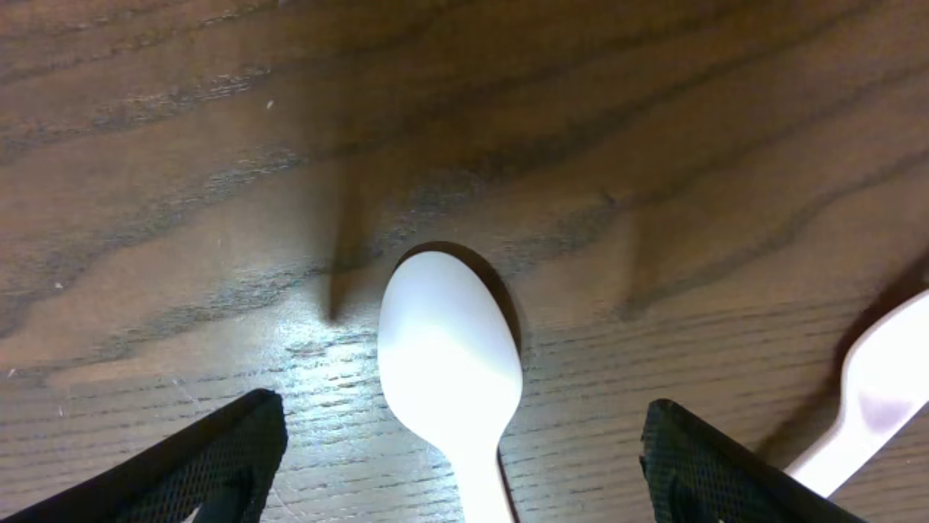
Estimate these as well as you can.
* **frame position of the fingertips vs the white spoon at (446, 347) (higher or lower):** Lower.
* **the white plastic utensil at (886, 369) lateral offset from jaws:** Right: 10 cm.
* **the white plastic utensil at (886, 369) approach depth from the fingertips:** 2 cm.
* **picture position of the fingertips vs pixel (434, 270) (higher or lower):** Lower.
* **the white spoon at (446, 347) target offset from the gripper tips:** Left: 0 cm, up: 1 cm, forward: 2 cm.
